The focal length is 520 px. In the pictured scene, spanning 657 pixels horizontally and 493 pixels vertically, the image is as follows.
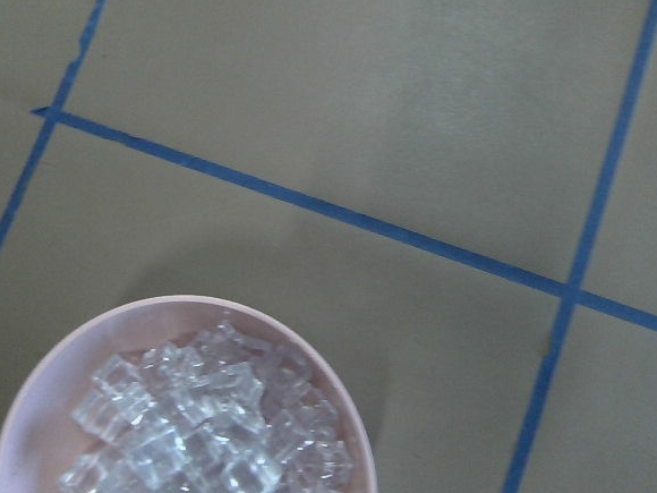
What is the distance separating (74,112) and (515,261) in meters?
0.351

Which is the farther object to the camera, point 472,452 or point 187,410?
point 472,452

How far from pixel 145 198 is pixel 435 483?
0.948ft

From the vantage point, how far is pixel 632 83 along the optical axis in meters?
0.383

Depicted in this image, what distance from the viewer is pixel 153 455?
0.304m

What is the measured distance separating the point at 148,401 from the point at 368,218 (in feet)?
0.626

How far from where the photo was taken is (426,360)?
0.363 metres

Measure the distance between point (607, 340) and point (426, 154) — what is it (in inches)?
7.01

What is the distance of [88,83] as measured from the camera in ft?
1.343

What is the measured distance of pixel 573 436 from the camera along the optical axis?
0.351 meters

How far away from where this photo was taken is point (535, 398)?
35.6 cm

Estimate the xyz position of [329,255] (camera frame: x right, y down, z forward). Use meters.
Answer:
(0.000, 0.007, 0.378)

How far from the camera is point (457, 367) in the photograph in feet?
1.186

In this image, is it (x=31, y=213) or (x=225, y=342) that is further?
(x=31, y=213)

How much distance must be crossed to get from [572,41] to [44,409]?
433 millimetres

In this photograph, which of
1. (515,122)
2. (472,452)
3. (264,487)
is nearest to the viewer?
(264,487)

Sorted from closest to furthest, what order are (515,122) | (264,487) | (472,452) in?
(264,487)
(472,452)
(515,122)

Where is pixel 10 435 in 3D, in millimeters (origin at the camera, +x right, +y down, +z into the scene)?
(-172, 102, 279)

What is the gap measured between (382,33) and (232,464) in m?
0.320

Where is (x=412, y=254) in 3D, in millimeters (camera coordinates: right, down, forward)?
(60, 6, 374)

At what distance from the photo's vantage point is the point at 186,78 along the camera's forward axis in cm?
40.5

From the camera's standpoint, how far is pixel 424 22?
15.72 inches
